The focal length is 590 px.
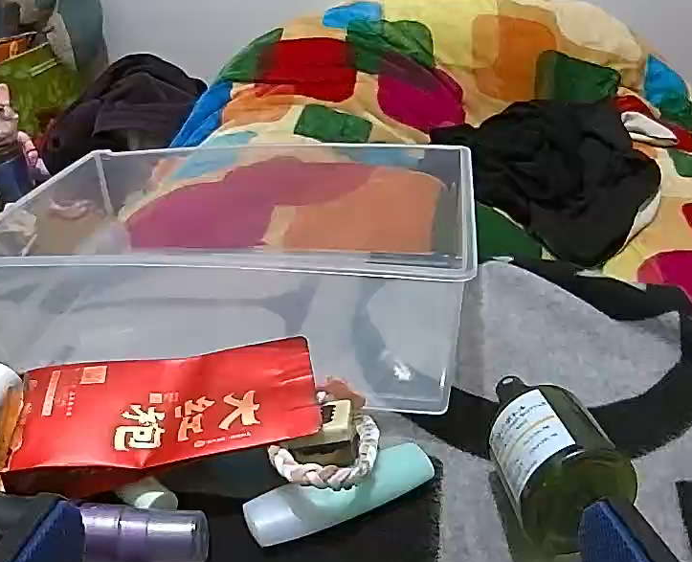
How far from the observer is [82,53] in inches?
66.66

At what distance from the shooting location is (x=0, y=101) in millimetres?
1116

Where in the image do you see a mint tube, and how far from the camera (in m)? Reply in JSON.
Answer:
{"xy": [342, 502], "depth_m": 0.196}

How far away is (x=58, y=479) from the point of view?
0.626ft

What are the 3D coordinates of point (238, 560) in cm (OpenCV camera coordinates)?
(-3.7, 9.7, 18.9)

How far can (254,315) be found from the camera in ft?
0.791

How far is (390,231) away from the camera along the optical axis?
14.86 inches

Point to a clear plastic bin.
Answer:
(226, 277)

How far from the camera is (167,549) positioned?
178 mm

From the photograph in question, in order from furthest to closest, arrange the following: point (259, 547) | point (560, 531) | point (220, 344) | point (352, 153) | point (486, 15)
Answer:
point (486, 15) → point (352, 153) → point (220, 344) → point (259, 547) → point (560, 531)

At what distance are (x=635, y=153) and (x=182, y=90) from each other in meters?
0.840

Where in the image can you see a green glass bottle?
(551,468)

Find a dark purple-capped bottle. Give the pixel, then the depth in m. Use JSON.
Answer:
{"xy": [140, 532], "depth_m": 0.178}

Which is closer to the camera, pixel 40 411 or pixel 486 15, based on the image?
pixel 40 411

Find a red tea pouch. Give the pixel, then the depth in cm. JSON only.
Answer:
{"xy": [159, 415], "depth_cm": 21.4}

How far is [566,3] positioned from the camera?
34.60 inches

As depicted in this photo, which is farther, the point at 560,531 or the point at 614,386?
the point at 614,386

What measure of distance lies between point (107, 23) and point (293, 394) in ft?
6.551

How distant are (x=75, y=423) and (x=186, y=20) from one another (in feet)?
6.101

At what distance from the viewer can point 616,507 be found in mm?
96

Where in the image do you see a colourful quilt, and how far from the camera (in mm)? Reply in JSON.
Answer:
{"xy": [532, 85], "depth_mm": 864}

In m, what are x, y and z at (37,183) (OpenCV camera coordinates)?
(-0.705, -0.239, 1.225)

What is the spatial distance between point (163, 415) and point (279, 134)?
0.611 meters
